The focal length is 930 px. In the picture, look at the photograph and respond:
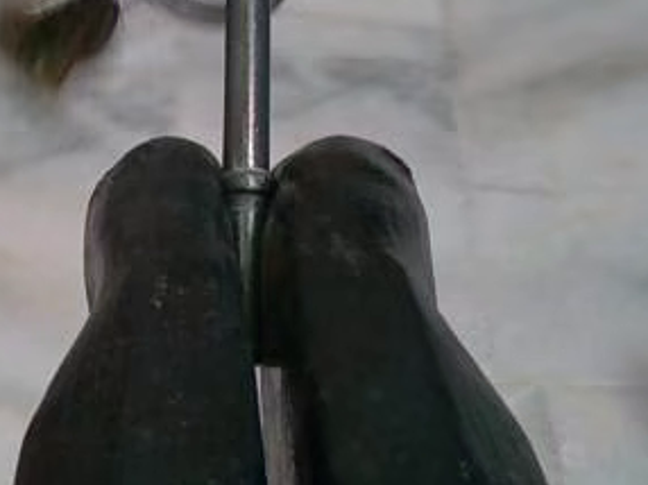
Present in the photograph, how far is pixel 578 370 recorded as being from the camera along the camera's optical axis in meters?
0.865

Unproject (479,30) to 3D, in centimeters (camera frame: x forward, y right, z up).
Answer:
(99.7, 16.3, 22.7)

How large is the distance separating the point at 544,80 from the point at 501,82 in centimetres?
4.3

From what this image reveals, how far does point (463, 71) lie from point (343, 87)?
0.126 m

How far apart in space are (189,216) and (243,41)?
0.104 feet

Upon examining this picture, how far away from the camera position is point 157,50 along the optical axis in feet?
3.178

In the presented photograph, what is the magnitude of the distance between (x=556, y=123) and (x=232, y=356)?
3.054 feet

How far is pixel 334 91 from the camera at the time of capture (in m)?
0.959

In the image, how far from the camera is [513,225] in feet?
2.995

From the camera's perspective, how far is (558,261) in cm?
90.3

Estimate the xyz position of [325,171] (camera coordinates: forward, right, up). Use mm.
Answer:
(90, 0, 7)

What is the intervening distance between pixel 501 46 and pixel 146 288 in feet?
3.161

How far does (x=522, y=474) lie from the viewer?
0.065 metres

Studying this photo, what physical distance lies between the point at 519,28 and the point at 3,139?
55.9cm

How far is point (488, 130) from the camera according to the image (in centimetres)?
95.1

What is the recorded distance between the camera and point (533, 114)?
960 millimetres

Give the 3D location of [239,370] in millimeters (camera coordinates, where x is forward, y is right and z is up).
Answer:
(65, -6, -9)

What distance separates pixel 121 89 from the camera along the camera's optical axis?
0.947 meters
